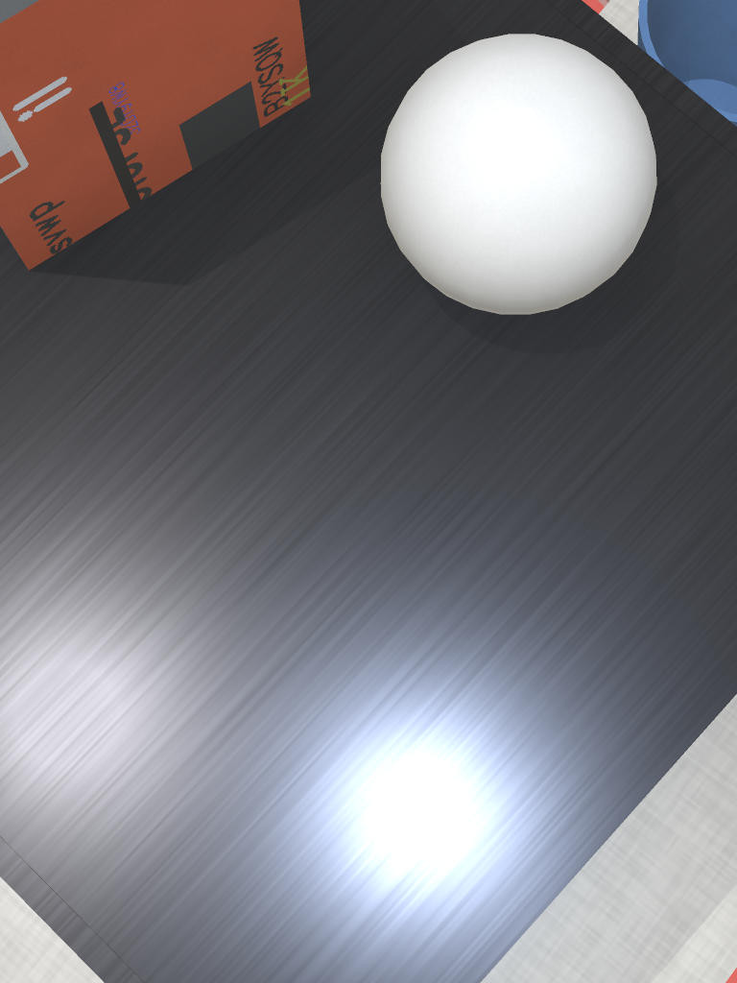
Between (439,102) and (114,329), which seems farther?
(114,329)

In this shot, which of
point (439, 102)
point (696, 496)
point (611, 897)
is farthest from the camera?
point (611, 897)

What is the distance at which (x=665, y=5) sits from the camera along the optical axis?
615 millimetres

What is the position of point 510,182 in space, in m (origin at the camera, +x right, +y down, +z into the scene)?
(0.032, -0.069, 0.362)

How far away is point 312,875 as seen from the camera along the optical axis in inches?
15.37

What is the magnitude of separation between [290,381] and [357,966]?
14.6 centimetres

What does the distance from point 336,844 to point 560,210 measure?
15.9 centimetres

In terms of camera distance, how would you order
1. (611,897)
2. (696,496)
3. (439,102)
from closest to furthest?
(439,102) < (696,496) < (611,897)

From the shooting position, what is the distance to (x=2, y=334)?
1.387ft

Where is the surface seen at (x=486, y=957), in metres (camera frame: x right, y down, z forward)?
(0.028, 0.111, 0.385)

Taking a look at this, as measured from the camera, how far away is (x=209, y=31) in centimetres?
37.5

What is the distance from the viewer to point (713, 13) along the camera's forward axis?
63.9 centimetres

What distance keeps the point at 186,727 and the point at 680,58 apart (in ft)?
1.29

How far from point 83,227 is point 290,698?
5.27 inches

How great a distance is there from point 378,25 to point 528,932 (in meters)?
0.34

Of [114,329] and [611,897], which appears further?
[611,897]

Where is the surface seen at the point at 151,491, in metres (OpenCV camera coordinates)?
(-0.055, 0.000, 0.413)

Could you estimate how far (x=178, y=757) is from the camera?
0.40 meters

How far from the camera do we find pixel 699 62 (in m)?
0.67

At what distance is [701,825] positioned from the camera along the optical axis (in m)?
0.62

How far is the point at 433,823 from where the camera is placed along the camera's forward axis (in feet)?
1.29

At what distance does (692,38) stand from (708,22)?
1.0cm
